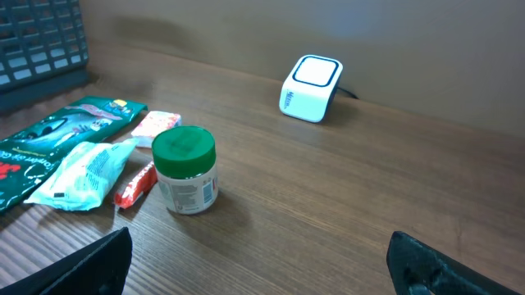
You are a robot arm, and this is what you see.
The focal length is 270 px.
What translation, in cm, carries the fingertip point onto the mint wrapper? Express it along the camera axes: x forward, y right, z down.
[33.2, -27.3, -7.8]
